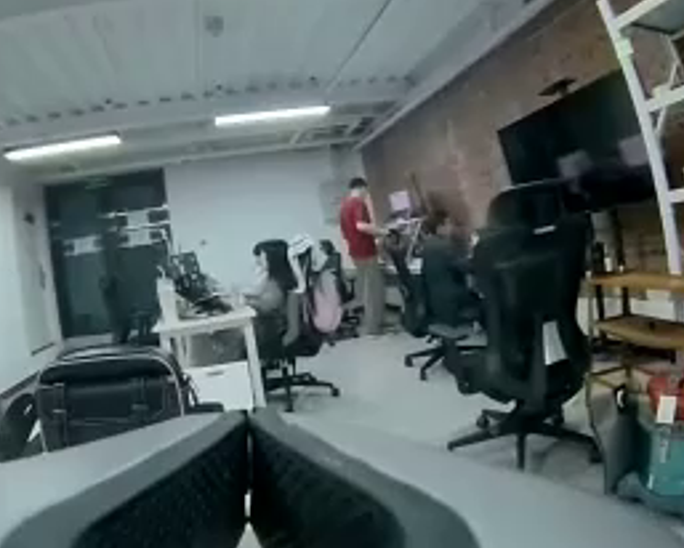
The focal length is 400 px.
> Seen from the camera, which is farther off, the bag seen at 86,392 or the spot at 573,17?
A) the spot at 573,17 B) the bag seen at 86,392
A
> whats closer to the camera the spot at 166,371 or the spot at 373,147
A) the spot at 166,371 B) the spot at 373,147
A
> How far off is the spot at 304,272 from whoever took this picture?
A) 1.37m B) 5.40m C) 2.72m D) 10.73m
C
> Work out how far the spot at 304,272 is from the bag seen at 86,392.
A) 2.19m B) 1.03m
A
> What's the depth to the spot at 530,155?
A) 11.25m B) 5.47m C) 2.66m
C
> How much distance separates the camera from the spot at 496,102?
A) 6.80m B) 3.36m
B
> distance camera the spot at 142,381
A) 0.38m B) 0.57m
B
